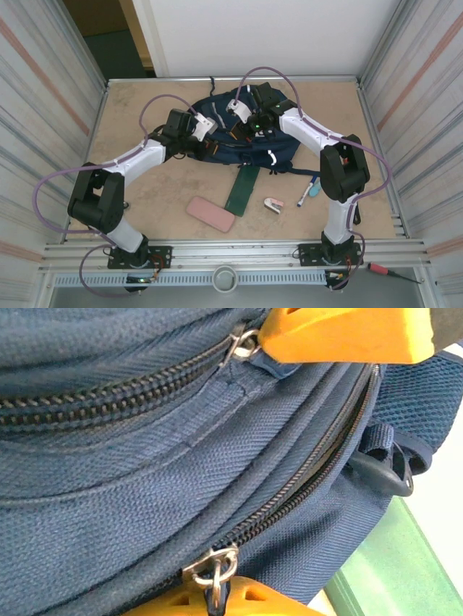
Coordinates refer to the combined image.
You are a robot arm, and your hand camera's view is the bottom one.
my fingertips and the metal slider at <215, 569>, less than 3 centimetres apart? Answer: Yep
